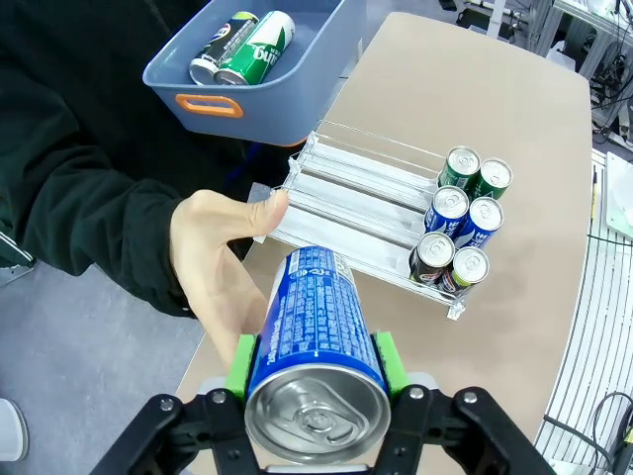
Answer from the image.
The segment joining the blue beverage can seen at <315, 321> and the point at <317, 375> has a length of 25mm.
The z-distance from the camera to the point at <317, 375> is 101mm.
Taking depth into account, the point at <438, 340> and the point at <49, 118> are 628mm apart.
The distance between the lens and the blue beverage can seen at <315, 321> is 123mm.
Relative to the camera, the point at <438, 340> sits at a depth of 539mm.
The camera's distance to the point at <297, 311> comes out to 133mm.
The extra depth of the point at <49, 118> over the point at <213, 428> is 214mm.
